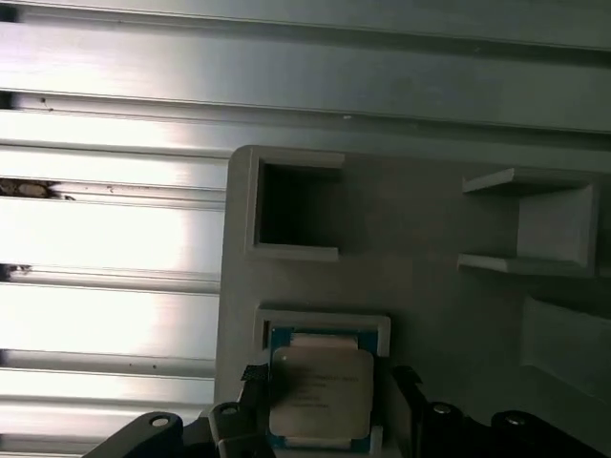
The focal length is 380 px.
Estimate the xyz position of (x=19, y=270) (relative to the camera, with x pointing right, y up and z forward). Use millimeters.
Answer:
(-134, -17, 174)

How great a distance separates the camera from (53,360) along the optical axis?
0.576 feet

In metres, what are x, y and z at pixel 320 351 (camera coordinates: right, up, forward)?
(0.006, -0.049, 0.157)

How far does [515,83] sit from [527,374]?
137 mm

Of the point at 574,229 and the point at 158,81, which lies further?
the point at 158,81

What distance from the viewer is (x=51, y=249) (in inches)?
6.83

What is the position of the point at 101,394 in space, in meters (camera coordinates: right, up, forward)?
(-0.096, -0.076, 0.176)

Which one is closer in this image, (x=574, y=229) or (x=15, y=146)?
(x=574, y=229)

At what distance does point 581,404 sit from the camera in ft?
0.57

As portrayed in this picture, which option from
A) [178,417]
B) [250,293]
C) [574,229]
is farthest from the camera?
[250,293]

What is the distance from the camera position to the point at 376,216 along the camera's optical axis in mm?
171

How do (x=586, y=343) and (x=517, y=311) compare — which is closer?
(x=586, y=343)

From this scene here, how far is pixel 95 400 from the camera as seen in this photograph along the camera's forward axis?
0.18m

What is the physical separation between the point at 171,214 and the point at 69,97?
0.236ft

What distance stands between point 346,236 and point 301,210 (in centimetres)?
2.3

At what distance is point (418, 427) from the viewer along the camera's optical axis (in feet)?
0.35

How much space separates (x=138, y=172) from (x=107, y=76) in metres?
0.05

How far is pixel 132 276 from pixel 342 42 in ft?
0.48

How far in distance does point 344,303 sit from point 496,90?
124 mm

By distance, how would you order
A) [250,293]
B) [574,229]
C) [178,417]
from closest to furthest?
[178,417]
[574,229]
[250,293]

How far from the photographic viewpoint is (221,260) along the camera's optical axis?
0.17 meters

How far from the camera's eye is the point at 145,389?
0.18 metres

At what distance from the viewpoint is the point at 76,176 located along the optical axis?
17.4 centimetres
